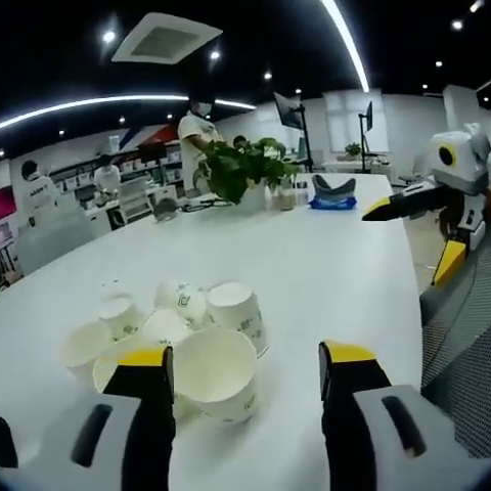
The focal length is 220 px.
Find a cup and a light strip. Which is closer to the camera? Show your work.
Cup: at (233, 309), depth ≈ 20.9 cm
Light strip: at (127, 97), depth ≈ 282.0 cm
Comparison: 20.9 < 282.0
Closer: cup
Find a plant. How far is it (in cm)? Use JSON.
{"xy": [233, 169], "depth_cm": 69.9}
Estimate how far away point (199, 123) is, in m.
1.539
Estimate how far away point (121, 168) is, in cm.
435.0
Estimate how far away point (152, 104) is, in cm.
418.2
